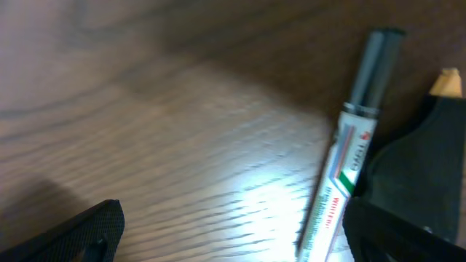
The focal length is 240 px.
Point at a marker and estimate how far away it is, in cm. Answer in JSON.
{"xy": [358, 115], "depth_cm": 10.6}
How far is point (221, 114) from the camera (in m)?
0.133
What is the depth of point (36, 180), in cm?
17.4
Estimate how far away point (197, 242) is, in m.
0.159
